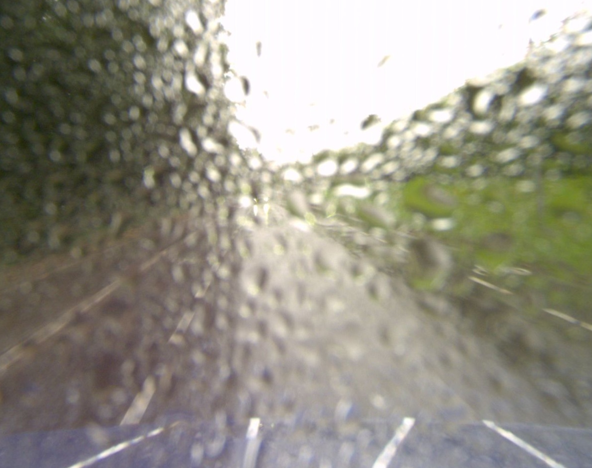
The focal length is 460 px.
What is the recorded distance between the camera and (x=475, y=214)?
13.2 meters

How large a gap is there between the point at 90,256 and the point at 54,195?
1684 mm

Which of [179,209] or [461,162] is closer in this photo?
[461,162]

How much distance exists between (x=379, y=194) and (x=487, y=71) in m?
9.74

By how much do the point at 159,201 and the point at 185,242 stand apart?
8.56 meters

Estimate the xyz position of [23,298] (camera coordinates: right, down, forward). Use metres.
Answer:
(-4.22, 0.98, 6.74)

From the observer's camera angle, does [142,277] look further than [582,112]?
No

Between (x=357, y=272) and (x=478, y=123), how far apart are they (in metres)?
10.4

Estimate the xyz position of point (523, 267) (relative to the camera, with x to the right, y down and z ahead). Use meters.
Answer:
(4.00, 0.54, 8.69)

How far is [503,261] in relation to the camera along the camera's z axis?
938 cm

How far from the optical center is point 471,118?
16.6 meters

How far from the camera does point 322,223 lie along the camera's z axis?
20.1m

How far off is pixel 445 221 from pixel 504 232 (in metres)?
3.42

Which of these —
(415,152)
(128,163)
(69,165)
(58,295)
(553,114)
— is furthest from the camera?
(415,152)

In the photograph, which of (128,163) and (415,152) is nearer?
(128,163)

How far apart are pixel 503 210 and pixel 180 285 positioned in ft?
27.9

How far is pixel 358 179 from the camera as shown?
37220 mm

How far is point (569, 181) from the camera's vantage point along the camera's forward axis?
1243cm

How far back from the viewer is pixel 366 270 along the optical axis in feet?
29.8

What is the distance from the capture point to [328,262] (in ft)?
33.5

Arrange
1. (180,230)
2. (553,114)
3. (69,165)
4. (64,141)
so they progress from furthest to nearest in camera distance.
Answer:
1. (180,230)
2. (553,114)
3. (69,165)
4. (64,141)

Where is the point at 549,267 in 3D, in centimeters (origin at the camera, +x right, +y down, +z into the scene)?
(410, 49, 799)

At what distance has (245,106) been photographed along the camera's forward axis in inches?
890
